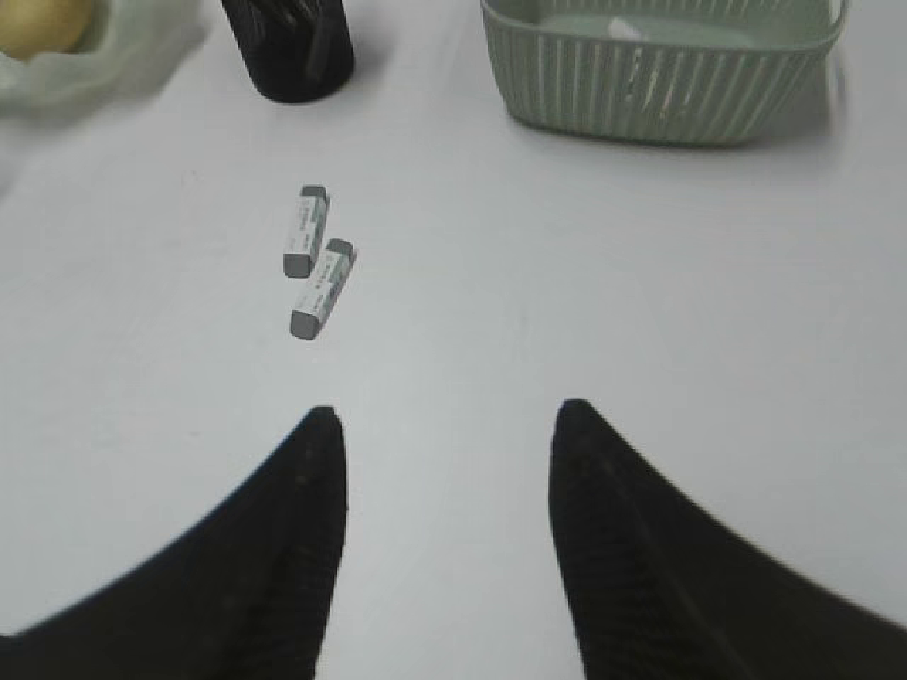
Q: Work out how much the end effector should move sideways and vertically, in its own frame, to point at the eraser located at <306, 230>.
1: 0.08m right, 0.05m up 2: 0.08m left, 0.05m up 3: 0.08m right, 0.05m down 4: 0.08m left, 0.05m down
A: 4
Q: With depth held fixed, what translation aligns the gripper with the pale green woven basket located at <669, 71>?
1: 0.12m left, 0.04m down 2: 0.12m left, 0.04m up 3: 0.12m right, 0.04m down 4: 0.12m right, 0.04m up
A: 4
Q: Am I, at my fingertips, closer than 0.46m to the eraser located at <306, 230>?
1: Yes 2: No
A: 1
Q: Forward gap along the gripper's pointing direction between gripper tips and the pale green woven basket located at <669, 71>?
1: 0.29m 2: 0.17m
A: 1
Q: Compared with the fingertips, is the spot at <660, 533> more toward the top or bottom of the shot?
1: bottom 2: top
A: 1
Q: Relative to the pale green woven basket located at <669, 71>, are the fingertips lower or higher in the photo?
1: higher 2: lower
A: 2
